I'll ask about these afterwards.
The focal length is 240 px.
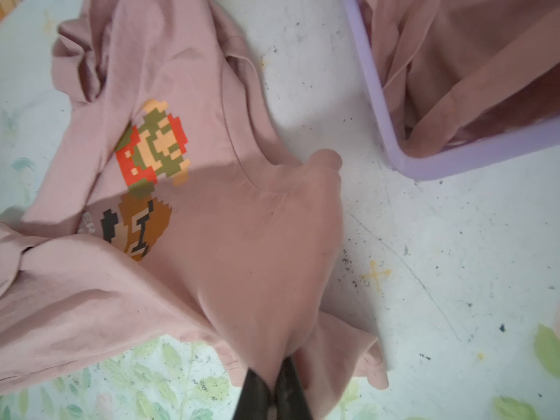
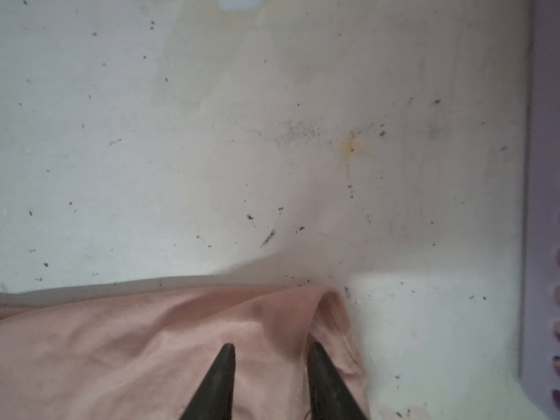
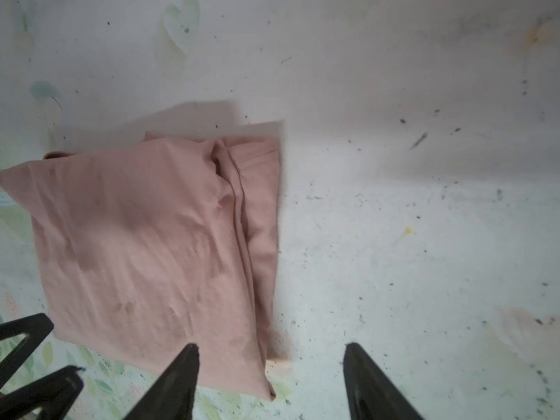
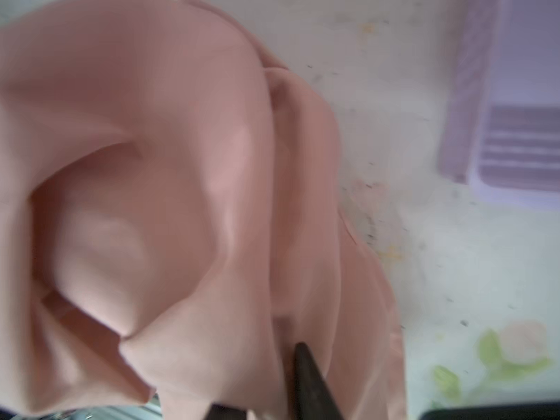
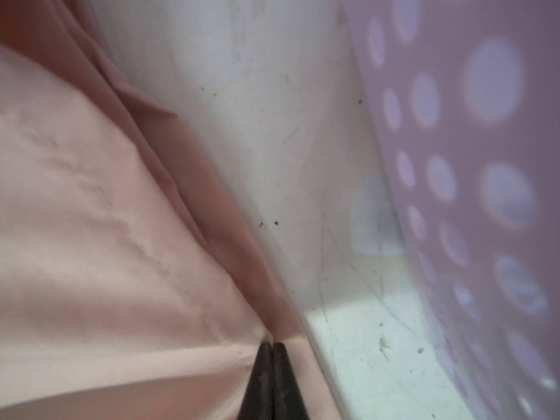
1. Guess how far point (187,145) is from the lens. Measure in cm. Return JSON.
{"value_cm": 8.1}
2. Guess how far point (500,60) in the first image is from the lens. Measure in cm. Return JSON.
{"value_cm": 11.7}
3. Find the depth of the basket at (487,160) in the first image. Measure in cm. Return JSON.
{"value_cm": 11.4}
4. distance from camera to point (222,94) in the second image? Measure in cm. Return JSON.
{"value_cm": 12.0}
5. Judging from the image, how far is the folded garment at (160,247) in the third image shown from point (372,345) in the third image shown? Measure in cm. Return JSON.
{"value_cm": 17.4}
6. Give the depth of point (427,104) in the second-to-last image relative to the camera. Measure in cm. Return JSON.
{"value_cm": 23.2}
